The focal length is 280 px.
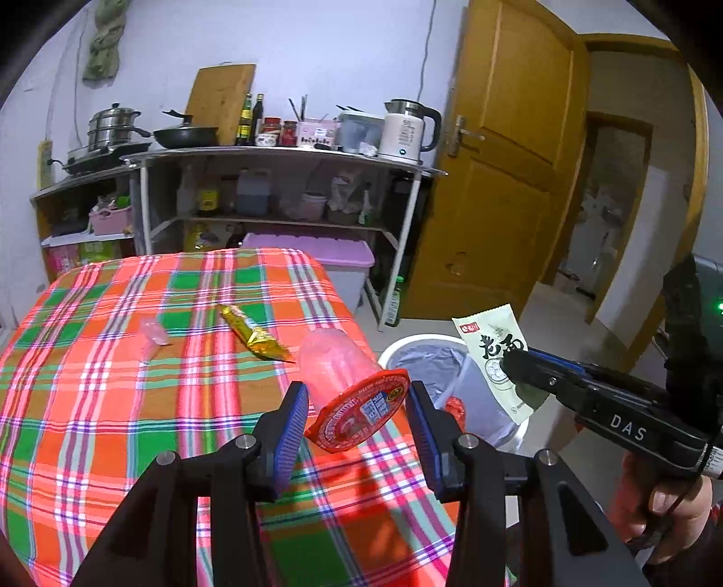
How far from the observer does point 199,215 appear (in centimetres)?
105.4

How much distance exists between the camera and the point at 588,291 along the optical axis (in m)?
2.537

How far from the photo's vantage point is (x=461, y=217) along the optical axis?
1104mm

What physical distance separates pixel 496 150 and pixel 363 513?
4.247 ft

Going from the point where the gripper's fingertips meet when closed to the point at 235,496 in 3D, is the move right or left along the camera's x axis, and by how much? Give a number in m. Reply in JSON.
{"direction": "left", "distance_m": 0.030}

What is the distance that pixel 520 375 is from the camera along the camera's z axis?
148 millimetres

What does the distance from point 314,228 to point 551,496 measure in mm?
1335

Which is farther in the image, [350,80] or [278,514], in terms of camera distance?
[350,80]

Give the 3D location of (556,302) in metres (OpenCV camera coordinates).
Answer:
(1.795, -0.117, 2.050)

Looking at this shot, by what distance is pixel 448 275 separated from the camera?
1.263 metres

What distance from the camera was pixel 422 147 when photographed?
0.852 meters

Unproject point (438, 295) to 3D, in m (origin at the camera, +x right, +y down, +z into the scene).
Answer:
(0.387, -0.100, 1.316)

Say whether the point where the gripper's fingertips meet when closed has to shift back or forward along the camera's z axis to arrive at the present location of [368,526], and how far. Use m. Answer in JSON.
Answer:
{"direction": "forward", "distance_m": 0.033}

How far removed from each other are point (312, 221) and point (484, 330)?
1119 millimetres

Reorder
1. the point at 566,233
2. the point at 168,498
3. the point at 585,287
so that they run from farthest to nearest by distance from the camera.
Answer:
the point at 585,287
the point at 566,233
the point at 168,498

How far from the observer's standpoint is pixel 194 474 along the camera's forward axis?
0.062 m

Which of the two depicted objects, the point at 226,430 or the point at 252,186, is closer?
the point at 226,430

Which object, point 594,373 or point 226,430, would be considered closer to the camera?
point 594,373

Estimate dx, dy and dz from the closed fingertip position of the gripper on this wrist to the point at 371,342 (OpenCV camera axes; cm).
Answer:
(5.6, 8.2, 104.9)

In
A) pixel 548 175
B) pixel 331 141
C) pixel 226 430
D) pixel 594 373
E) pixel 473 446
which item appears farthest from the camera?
pixel 548 175

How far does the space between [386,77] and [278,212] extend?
869mm

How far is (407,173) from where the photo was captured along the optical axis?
1.246m

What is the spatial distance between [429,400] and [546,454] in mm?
50

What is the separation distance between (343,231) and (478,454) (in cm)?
131.9

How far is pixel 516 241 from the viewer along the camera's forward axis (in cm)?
122.2

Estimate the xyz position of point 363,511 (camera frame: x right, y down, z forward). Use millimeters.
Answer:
(3, 150, 174)

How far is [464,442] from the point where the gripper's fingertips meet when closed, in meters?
0.065
